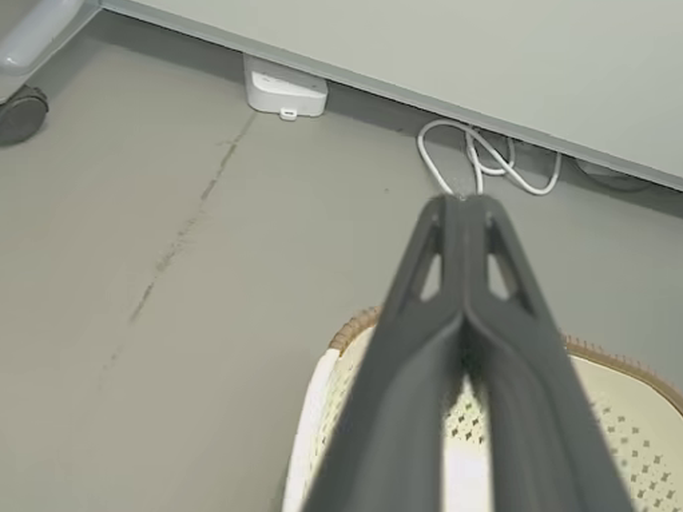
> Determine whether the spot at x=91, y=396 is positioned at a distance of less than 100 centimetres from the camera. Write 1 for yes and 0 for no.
1
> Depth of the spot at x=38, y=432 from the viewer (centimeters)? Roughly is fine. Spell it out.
fifty-three centimetres
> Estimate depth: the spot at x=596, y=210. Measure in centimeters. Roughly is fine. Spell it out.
eighty-two centimetres
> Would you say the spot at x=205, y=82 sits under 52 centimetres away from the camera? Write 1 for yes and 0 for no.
0
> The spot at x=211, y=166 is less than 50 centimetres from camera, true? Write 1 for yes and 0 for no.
0
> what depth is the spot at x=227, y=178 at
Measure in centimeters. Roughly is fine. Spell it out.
seventy-two centimetres
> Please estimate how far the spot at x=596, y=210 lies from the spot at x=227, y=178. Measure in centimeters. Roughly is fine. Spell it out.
forty-six centimetres
